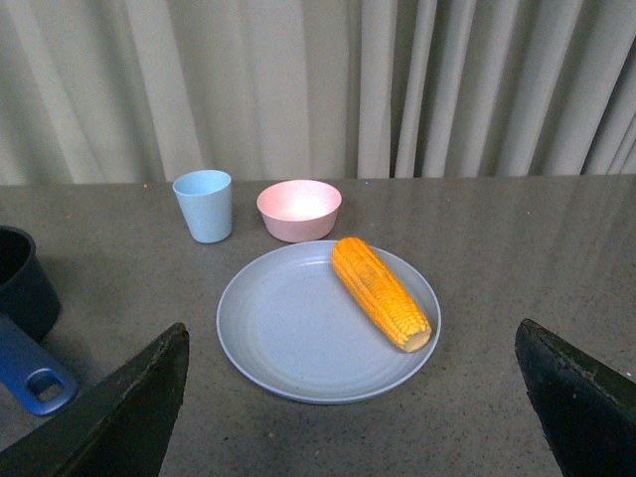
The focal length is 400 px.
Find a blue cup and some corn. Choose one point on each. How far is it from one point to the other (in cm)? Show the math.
Blue cup: at (206, 221), depth ≈ 52.9 cm
Corn: at (370, 280), depth ≈ 41.0 cm
Offset across the image ≈ 21.5 cm
Depth offset = 52.9 − 41.0 = 11.9 cm
Distance = √(offset across the image² + depth offset²) = √(21.5² + 11.9²) = 24.6 cm
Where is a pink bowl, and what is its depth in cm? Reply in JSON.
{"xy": [299, 209], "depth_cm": 61.1}
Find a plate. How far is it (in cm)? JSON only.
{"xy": [292, 328], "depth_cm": 41.1}
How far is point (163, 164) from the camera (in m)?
0.712
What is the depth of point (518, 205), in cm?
64.4
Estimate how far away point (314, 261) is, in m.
0.493
